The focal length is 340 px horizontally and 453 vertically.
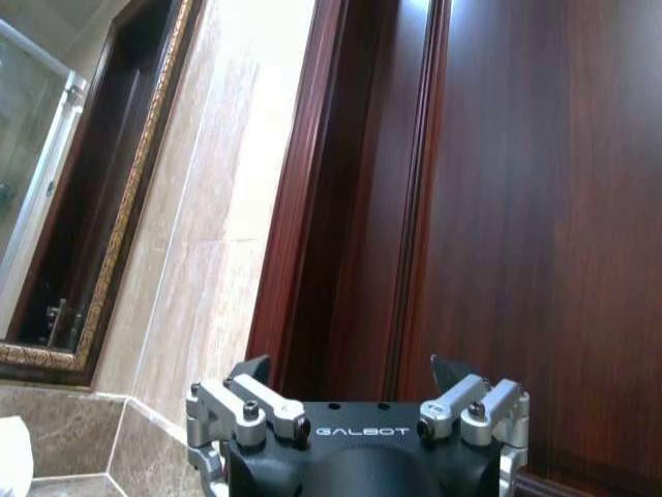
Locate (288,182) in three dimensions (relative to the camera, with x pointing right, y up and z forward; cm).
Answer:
(-8.3, 8.6, 57.2)

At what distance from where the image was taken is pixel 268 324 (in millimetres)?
514

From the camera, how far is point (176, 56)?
78.9 cm

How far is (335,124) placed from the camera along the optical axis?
602 millimetres

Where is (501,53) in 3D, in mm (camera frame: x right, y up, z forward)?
(265, 239, 545)

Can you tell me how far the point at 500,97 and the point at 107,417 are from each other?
0.86 metres

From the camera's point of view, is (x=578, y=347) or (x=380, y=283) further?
(x=380, y=283)

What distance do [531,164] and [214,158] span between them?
25.64 inches

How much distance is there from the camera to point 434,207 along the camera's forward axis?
20.99 inches

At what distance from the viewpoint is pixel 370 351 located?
0.52 metres

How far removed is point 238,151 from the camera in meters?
0.74

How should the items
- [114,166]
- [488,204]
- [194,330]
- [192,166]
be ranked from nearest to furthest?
1. [488,204]
2. [194,330]
3. [192,166]
4. [114,166]

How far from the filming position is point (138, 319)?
75.7 cm

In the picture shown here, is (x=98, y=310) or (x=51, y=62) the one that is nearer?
(x=98, y=310)

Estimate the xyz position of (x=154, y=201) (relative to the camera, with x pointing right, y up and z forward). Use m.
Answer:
(-0.430, 0.086, 0.788)

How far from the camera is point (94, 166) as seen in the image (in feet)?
4.95

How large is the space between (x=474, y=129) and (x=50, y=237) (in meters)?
1.68

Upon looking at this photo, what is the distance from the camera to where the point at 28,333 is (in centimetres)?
131.6

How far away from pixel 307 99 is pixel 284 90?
12.8cm

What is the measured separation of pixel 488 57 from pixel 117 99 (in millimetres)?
1667

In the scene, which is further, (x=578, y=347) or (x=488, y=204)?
(x=488, y=204)

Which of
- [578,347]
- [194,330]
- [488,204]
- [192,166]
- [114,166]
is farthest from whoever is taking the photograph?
[114,166]

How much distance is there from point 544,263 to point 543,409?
0.13 m
